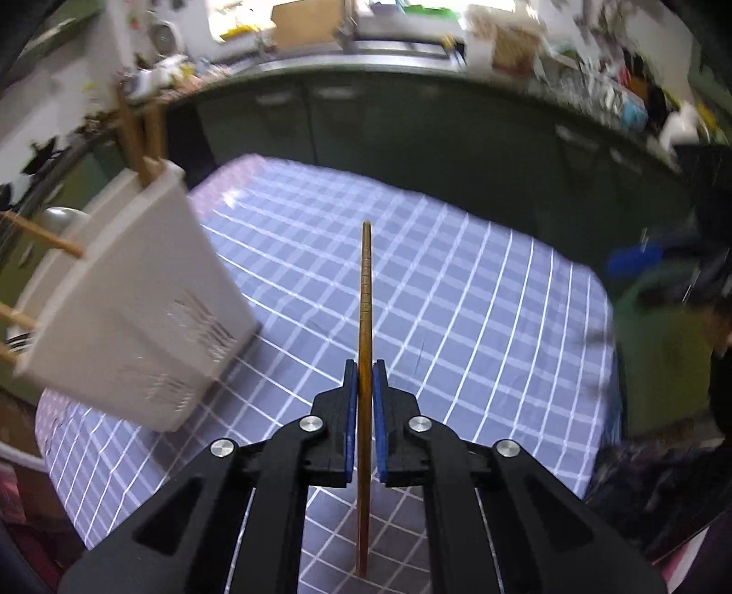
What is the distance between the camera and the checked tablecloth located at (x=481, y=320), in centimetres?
approximately 23 centimetres
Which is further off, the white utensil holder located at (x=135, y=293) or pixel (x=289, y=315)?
pixel (x=289, y=315)
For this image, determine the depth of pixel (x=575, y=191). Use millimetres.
approximately 599 millimetres
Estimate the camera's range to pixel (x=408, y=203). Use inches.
approximately 12 inches
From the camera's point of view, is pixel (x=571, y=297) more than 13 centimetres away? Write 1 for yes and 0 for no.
1
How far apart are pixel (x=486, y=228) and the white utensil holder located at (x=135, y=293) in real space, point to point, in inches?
approximately 13 inches
